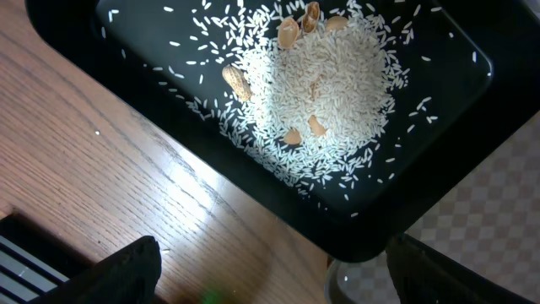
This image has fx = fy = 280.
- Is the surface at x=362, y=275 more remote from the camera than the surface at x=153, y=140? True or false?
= true
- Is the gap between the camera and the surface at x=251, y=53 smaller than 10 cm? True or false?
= false
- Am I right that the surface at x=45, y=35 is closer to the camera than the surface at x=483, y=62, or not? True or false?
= true
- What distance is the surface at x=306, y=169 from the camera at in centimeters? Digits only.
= 21.8
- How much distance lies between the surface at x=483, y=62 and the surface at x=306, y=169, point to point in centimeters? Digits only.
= 14.8
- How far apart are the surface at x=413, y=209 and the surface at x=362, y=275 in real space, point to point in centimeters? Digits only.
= 8.9
